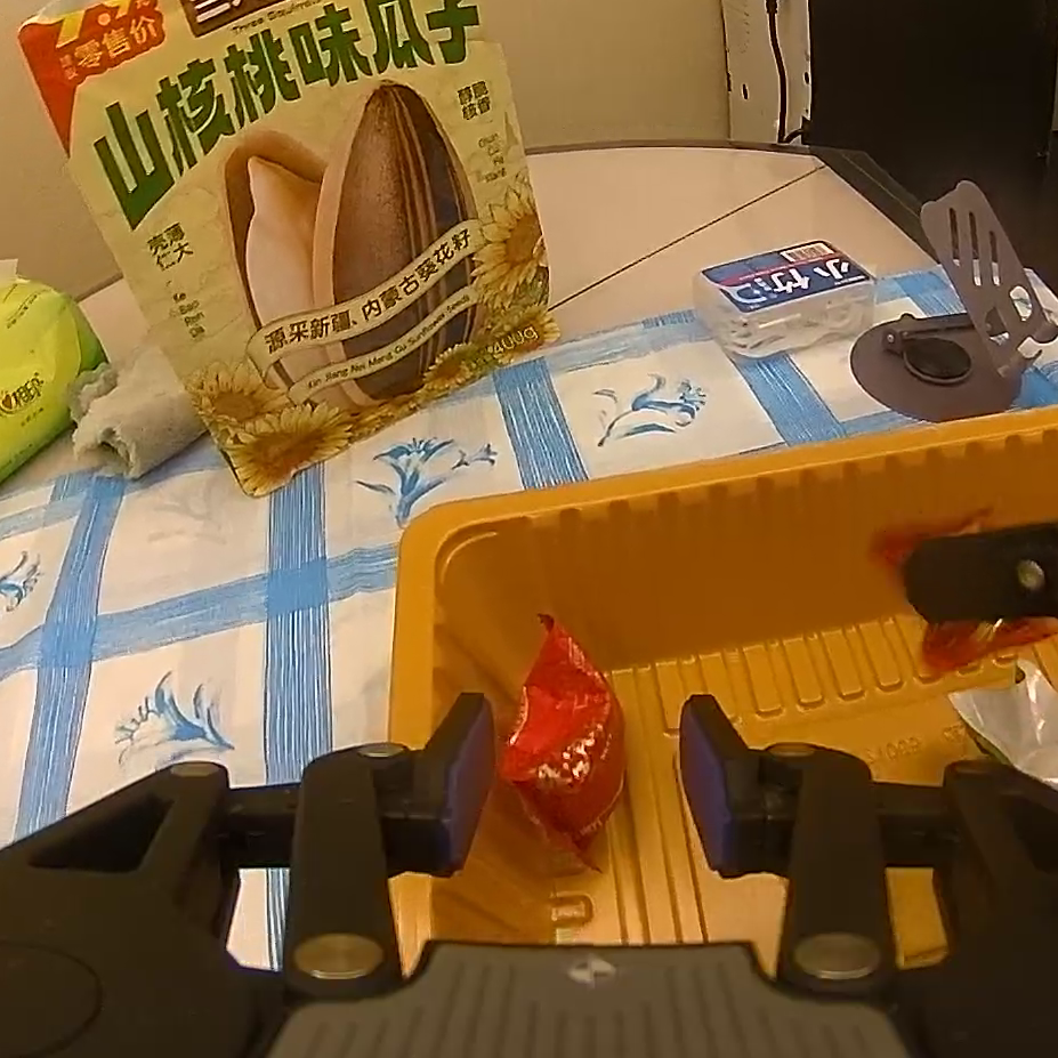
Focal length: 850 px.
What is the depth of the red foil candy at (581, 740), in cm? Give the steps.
Actual span ≈ 3.3 cm
Endpoints: (515, 721), (624, 753)
Apparent span = √((624 - 515)² + (753 - 721)²) = 114 px
Depth = focal length · actual span / apparent span = 850 · 3.3 / 114 = 24.6 cm
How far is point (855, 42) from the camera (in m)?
0.687
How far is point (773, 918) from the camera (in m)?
0.223
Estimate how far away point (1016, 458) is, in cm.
26.5
